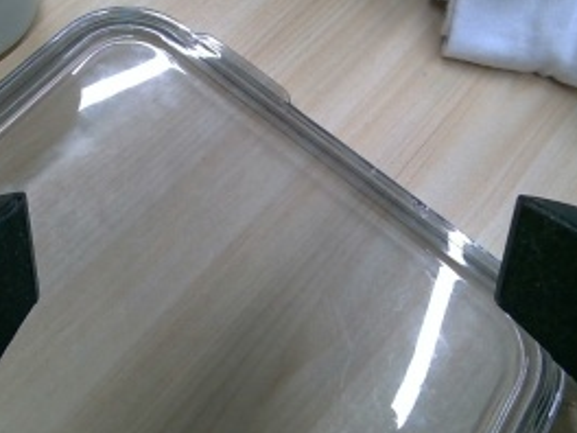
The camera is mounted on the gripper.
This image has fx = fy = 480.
Comparing the white sock at [569, 14] and the surface at [390, 364], the smaller distance from the camera belongs to the surface at [390, 364].
Comparing the surface at [173, 375] and the surface at [263, 71], the smaller distance from the camera belongs to the surface at [173, 375].
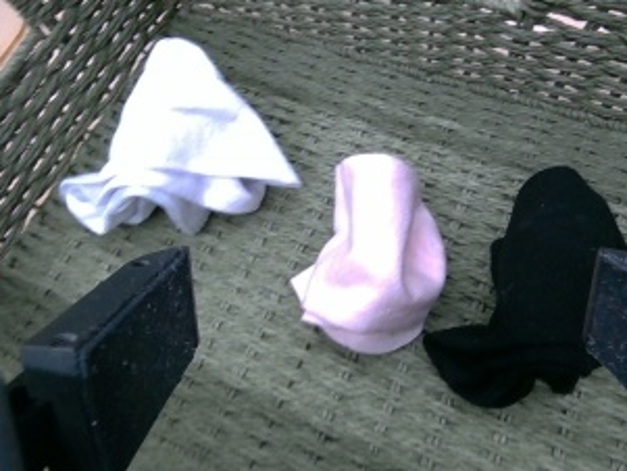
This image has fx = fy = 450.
Comparing the pink sock at [375, 257] and the surface at [594, 124], the smaller distance from the camera belongs to the pink sock at [375, 257].
Comparing the black sock at [546, 280] and the white sock at [182, 140], the smaller distance from the camera belongs to the black sock.
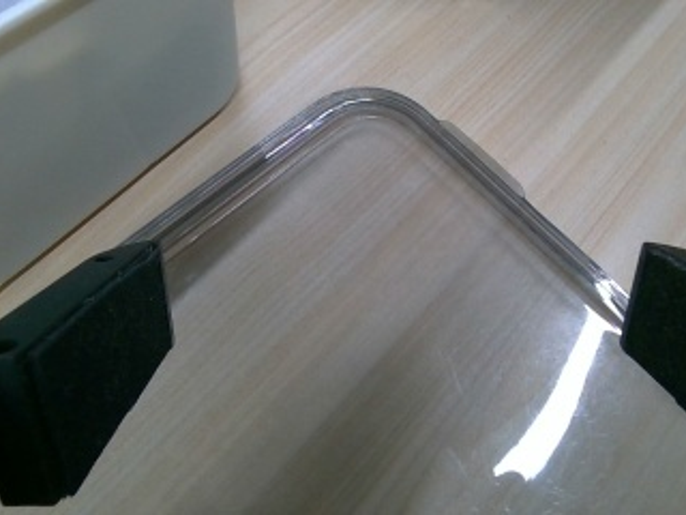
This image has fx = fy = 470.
Comparing the surface at [635, 162] and the surface at [506, 342], the smaller distance from the camera belongs to the surface at [506, 342].
Comparing the surface at [331, 41] and the surface at [659, 400], the smaller distance from the camera belongs to the surface at [659, 400].
